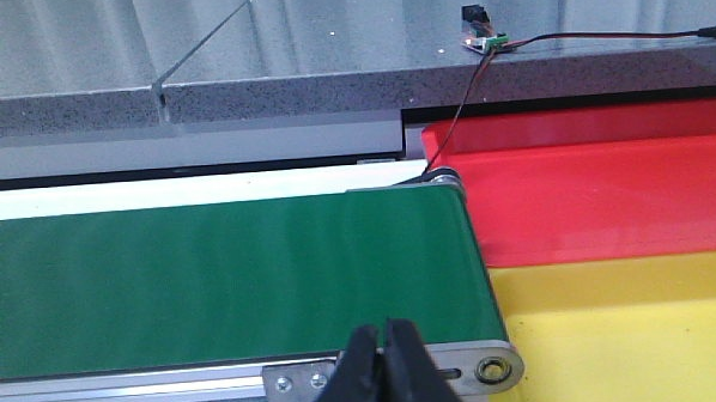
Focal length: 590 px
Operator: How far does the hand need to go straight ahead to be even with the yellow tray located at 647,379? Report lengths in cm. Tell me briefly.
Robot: Approximately 17.0 centimetres.
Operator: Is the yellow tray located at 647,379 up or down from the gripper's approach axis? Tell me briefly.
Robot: You'd move down.
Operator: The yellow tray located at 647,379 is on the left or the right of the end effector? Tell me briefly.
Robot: Right, I think.
